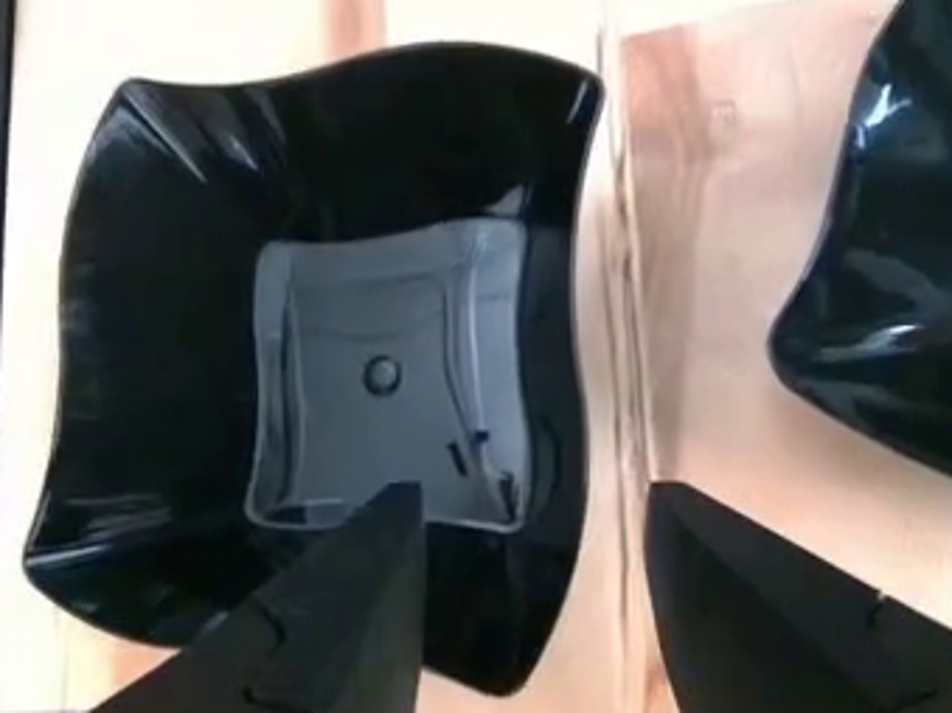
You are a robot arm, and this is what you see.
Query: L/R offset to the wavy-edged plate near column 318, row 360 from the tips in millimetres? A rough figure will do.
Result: left 37mm
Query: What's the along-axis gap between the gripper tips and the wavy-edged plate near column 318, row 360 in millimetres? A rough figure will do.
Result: 60mm
